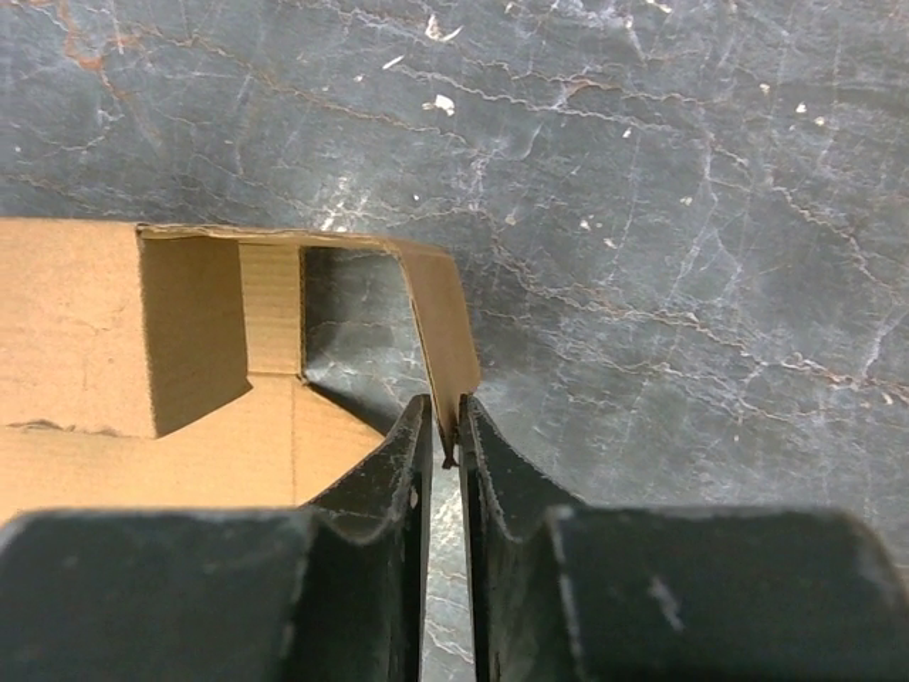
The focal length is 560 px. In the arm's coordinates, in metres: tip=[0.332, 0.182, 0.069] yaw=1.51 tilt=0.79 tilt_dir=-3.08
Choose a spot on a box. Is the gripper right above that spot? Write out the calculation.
Box: pixel (156, 391)
Spot straight below the gripper: (443, 409)
Offset right in the picture ≈ -0.063 m
Offset up in the picture ≈ 0.010 m
Picture right, in the arm's axes = (cos(yaw), sin(yaw)) = (cos(1.51), sin(1.51)) = (0.061, 0.998)
Picture up, in the arm's axes = (-sin(yaw), cos(yaw)) = (-0.998, 0.061)
Move = offset right × picture right + offset up × picture up = -0.063 × (0.061, 0.998) + 0.010 × (-0.998, 0.061) = (-0.014, -0.062) m
Goal = tip + move = (0.332, 0.182) + (-0.014, -0.062) = (0.318, 0.120) m
Length of the move = √((-0.014)² + (-0.062)²) = 0.064 m
Lined up (within 0.02 m)? 0.064 ≥ 0.02, so no
